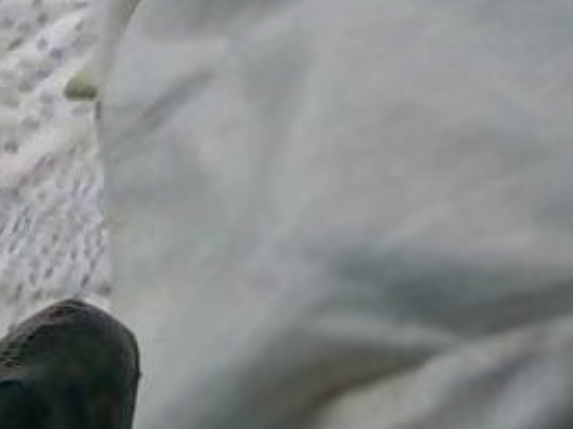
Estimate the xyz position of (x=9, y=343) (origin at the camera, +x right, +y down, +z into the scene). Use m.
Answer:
(-0.028, 0.013, 0.087)

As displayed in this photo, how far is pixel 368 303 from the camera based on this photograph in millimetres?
143

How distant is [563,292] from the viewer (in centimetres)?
13.4

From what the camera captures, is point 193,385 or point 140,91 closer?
point 193,385

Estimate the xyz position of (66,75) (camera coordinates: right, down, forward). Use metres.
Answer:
(-0.101, -0.063, 0.420)

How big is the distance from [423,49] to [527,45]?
0.02 meters

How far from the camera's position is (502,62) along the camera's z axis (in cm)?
16.3

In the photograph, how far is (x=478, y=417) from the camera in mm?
131

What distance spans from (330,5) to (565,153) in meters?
0.08

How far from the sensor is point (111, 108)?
26.7cm

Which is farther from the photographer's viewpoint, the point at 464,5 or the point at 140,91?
the point at 140,91

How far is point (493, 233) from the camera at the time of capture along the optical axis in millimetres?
142

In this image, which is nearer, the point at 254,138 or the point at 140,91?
the point at 254,138

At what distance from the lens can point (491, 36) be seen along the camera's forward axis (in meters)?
0.17

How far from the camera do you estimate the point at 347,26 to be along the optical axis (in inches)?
7.57

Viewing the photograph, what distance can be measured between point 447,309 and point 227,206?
0.06m

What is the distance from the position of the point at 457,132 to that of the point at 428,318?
0.121ft

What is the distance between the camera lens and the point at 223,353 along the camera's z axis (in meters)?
0.15

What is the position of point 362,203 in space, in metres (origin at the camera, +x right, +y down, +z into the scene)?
(0.014, -0.002, 0.155)

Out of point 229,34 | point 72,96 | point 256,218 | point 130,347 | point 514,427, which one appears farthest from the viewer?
point 72,96

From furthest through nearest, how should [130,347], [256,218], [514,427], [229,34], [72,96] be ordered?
[72,96] → [229,34] → [256,218] → [514,427] → [130,347]

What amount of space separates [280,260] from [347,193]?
0.02 metres
